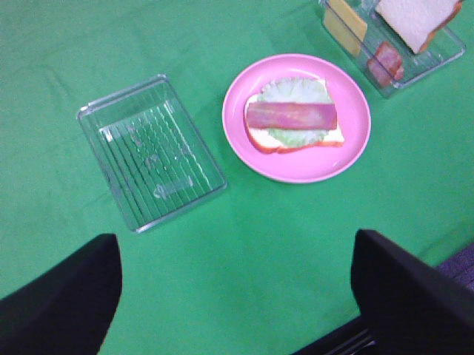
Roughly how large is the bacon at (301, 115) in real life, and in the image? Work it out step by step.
Physical size ≈ 12.7 cm
Edges: (246, 114), (336, 116)
Apparent size = √((336 - 246)² + (116 - 114)²) = 90 px
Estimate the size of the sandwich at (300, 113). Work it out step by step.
Physical size ≈ 12.9 cm
Edges: (244, 120), (335, 109)
Apparent size = √((335 - 244)² + (120 - 109)²) = 92 px
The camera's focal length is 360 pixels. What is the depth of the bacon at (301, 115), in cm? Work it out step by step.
Depth = focal length × physical size / apparent size = 360 × 12.7 / 90 = 50.8 cm
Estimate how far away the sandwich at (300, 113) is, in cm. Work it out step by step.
Depth = focal length × physical size / apparent size = 360 × 12.9 / 92 = 50.5 cm
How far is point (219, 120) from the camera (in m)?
0.549
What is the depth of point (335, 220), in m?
0.496
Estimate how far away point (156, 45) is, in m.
0.597
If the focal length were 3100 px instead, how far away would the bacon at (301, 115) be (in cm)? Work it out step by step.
Depth = focal length × physical size / apparent size = 3100 × 12.7 / 90 = 437.4 cm
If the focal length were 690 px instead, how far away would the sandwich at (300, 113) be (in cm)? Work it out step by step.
Depth = focal length × physical size / apparent size = 690 × 12.9 / 92 = 96.8 cm
